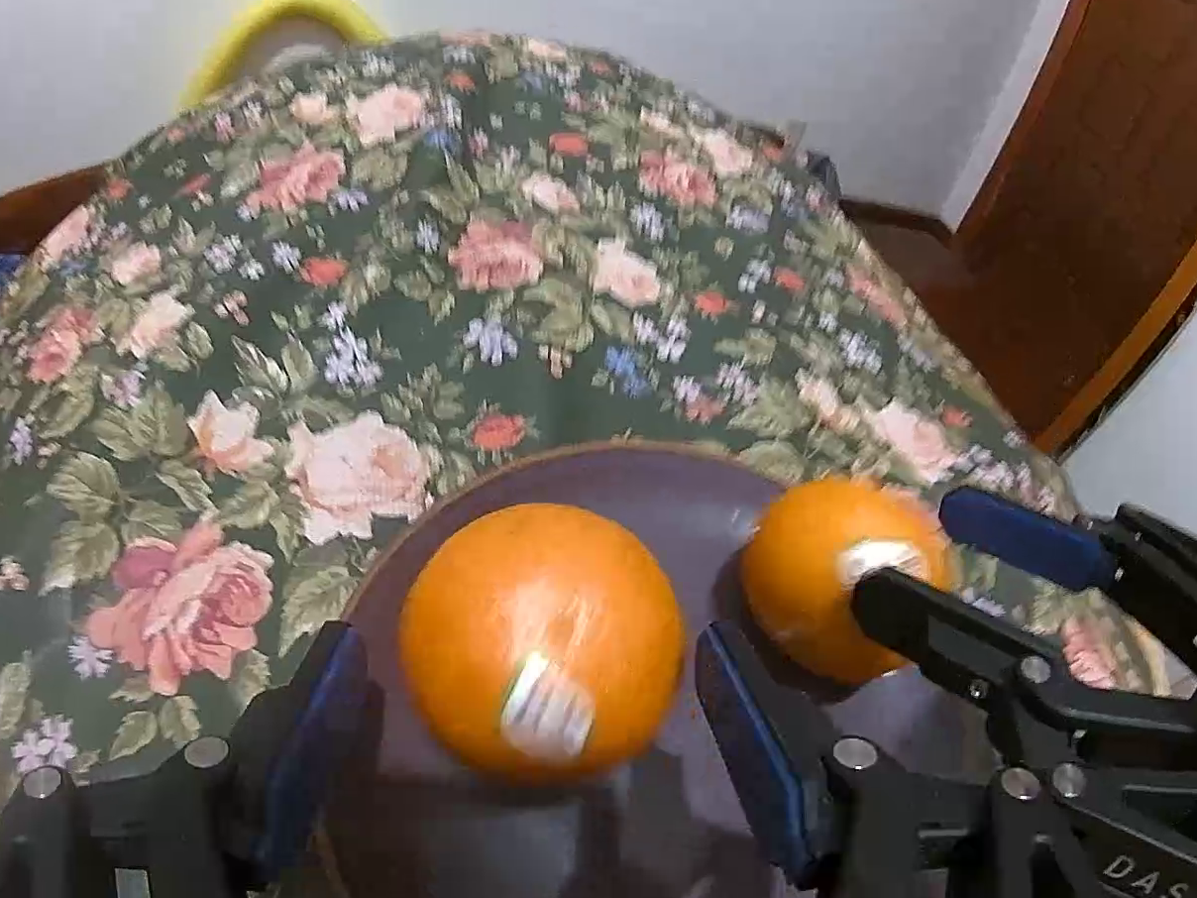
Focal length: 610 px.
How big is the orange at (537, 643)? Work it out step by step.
Actual size ≈ 6.1 cm
Edges: (403, 680), (678, 605)
Size in pixels = √((678 - 403)² + (680 - 605)²) = 285 px
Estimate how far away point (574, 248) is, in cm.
30.2
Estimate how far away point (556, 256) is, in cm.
29.2
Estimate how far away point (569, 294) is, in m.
0.278
